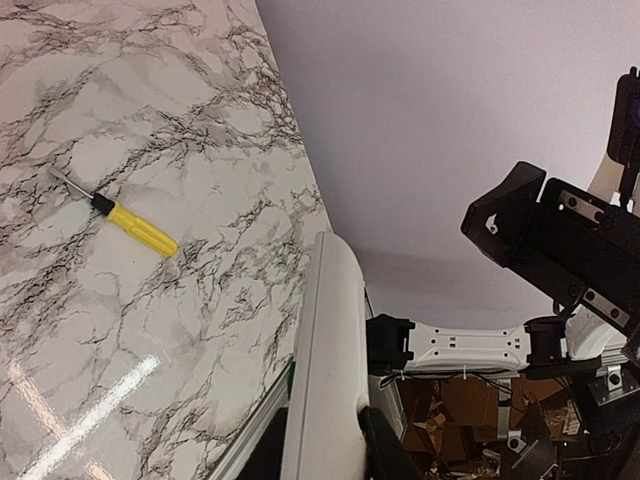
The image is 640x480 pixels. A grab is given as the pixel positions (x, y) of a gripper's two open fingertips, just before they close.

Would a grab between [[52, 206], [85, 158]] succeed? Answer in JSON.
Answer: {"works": false, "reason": "off_balance"}

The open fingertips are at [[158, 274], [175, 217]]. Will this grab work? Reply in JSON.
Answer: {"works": false, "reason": "off_balance"}

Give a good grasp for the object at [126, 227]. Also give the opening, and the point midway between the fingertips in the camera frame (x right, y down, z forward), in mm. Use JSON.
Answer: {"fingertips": [[106, 234], [122, 198]], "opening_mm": 38, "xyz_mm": [-191, -28, 262]}

